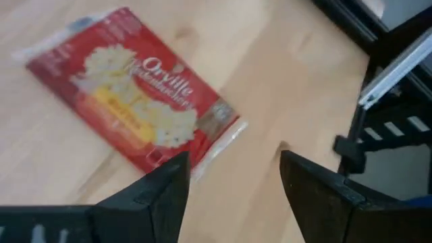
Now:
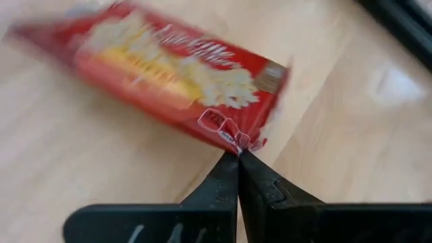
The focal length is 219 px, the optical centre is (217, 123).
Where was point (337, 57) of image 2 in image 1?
[266, 20]
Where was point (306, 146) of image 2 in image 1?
[236, 94]
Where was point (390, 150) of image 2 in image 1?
[310, 97]
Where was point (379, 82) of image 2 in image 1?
[303, 42]
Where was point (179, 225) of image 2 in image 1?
on the gripper
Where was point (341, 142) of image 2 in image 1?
[267, 90]
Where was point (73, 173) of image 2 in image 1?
[26, 119]
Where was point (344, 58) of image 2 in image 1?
[272, 22]
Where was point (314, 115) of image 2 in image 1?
[244, 69]
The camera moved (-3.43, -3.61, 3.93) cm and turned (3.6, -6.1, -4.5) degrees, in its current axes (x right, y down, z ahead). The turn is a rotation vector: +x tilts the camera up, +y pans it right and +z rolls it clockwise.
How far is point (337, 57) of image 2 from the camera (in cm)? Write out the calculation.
In image 1: (266, 20)
Lens distortion: small
With the camera's turn undone = (266, 20) rotated by (-3.6, 6.1, 4.5) degrees = (297, 38)
Parallax in x = 297 - 337 = -40 px
Pixels from centre = 297 - 217 = 80 px
Depth = (focal length * move right - pixels from centre * move ahead) / parallax = (219 * (-3.43) - 80 * 3.93) / (-40) = (-751.17 - 314.4) / (-40) = -1065.57 / (-40) = 26.6 cm
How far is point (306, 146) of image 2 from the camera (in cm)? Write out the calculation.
In image 1: (236, 94)
Lens distortion: small
With the camera's turn undone = (236, 94) rotated by (-3.6, 6.1, 4.5) degrees = (261, 110)
Parallax in x = 261 - 306 = -45 px
Pixels from centre = 261 - 217 = 44 px
Depth = (focal length * move right - pixels from centre * move ahead) / parallax = (219 * (-3.43) - 44 * 3.93) / (-45) = (-751.17 - 172.92) / (-45) = -924.09 / (-45) = 20.5 cm
